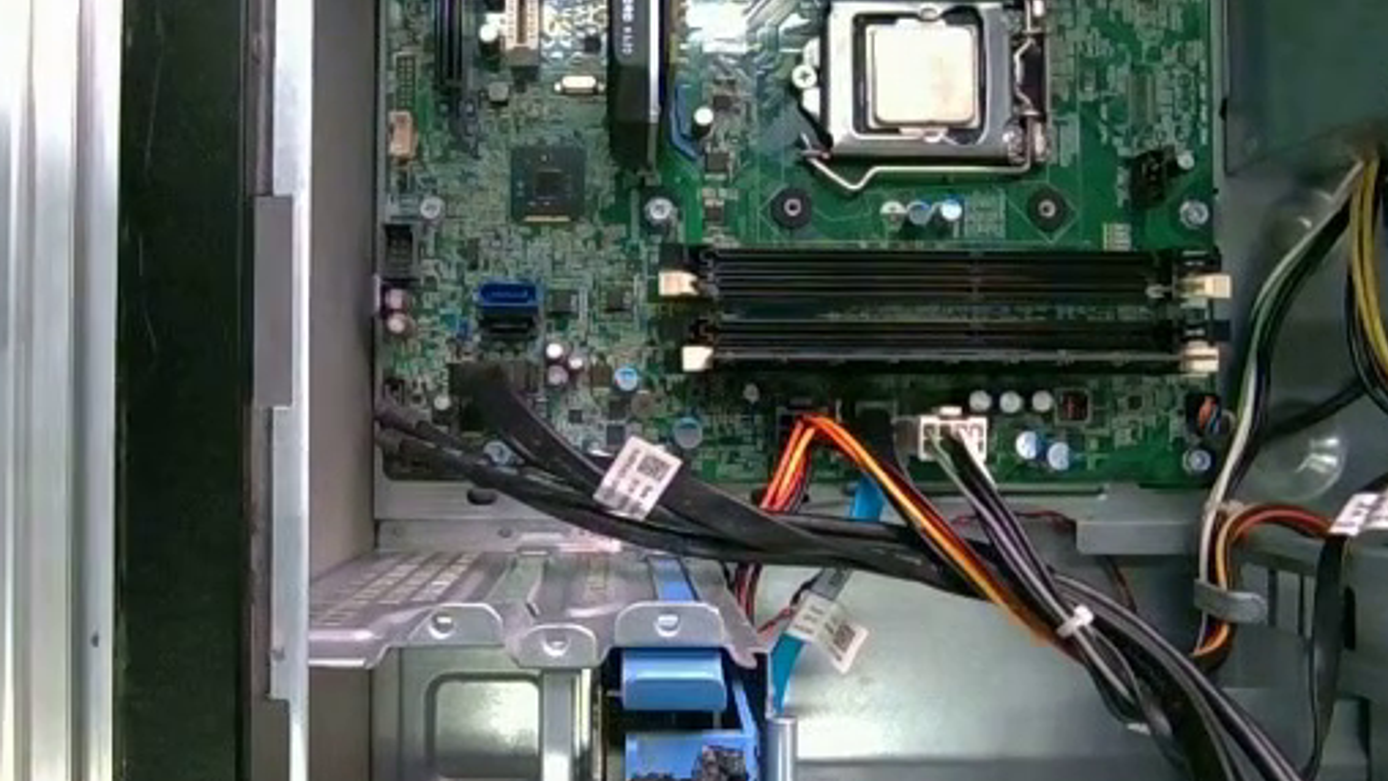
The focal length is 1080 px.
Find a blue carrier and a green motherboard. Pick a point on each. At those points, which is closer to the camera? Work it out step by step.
Blue carrier: pixel (684, 749), depth ≈ 17.3 cm
Green motherboard: pixel (834, 88), depth ≈ 31.2 cm
Comparison: 17.3 < 31.2
Closer: blue carrier
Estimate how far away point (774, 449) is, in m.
0.31
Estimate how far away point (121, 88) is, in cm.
15.8
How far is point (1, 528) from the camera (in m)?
0.33
